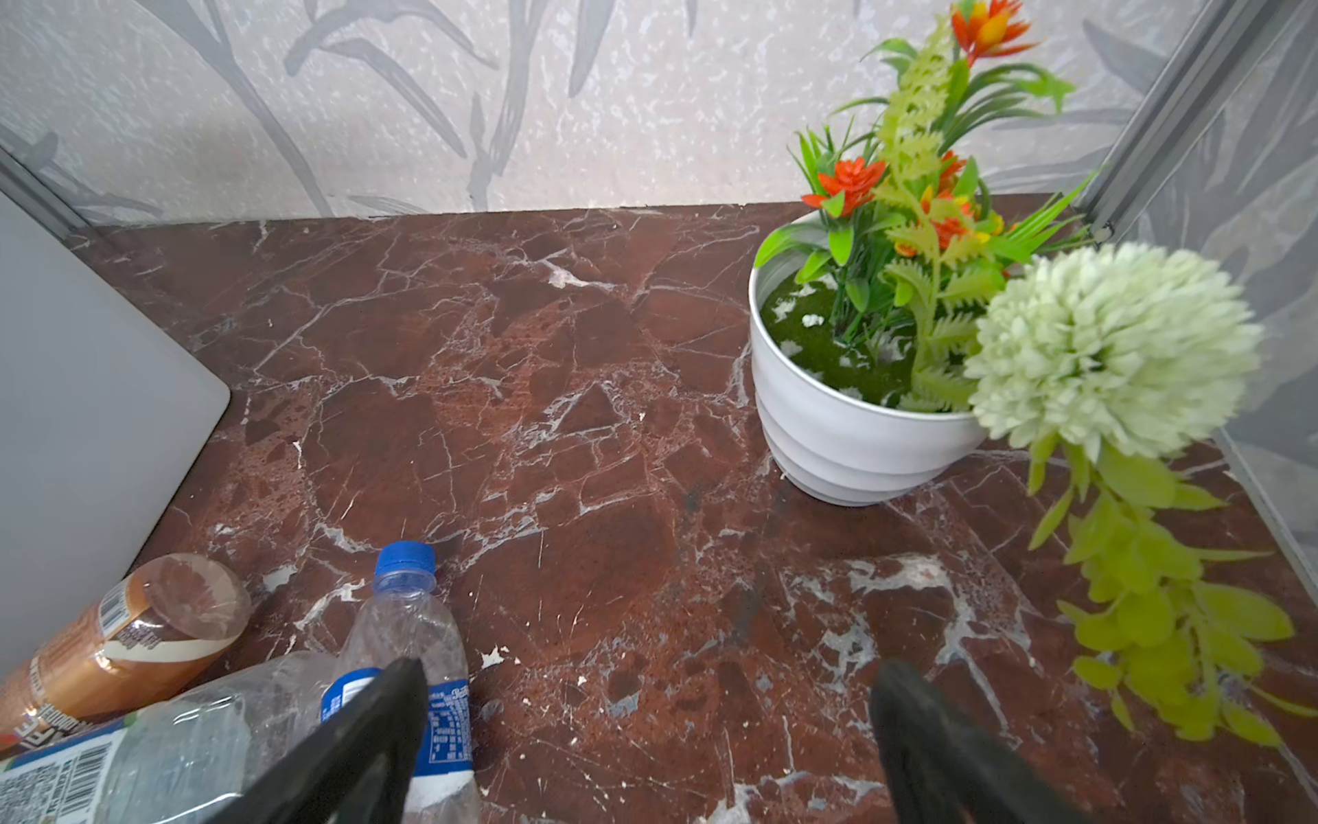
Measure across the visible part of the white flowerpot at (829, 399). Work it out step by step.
Real size ≈ 11.0 cm
Edges: (751, 327), (921, 484)
Size in pixels = √((921 − 751)² + (484 − 327)²) = 231 px
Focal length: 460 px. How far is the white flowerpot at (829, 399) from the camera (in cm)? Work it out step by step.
Distance = focal length × real size / size in pixels = 460 × 11.0 / 231 = 21.9 cm
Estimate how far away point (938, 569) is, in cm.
25.0
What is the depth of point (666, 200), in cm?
48.1
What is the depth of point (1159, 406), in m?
0.123
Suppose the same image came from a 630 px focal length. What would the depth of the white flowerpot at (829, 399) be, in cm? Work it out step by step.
Distance = focal length × real size / size in pixels = 630 × 11.0 / 231 = 30.0 cm
